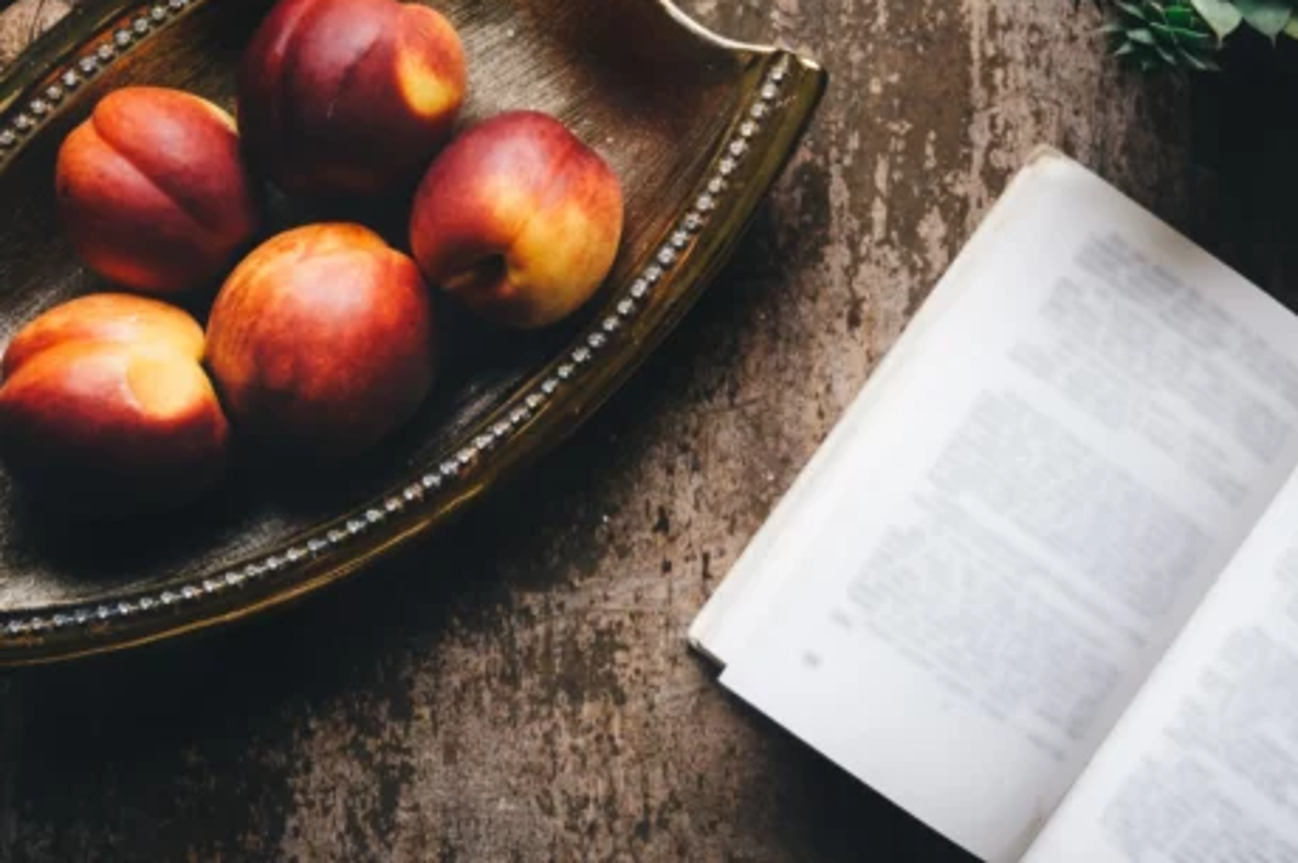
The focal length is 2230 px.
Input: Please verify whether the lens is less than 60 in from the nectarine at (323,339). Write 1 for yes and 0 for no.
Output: 1
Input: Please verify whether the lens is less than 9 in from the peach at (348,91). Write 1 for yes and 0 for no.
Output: 0
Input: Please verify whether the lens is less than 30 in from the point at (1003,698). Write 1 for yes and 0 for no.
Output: 1
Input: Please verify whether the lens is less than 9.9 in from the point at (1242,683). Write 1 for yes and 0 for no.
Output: 0
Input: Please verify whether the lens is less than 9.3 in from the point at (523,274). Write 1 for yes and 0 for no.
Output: 0
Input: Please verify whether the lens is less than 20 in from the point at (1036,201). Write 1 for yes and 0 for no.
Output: 0
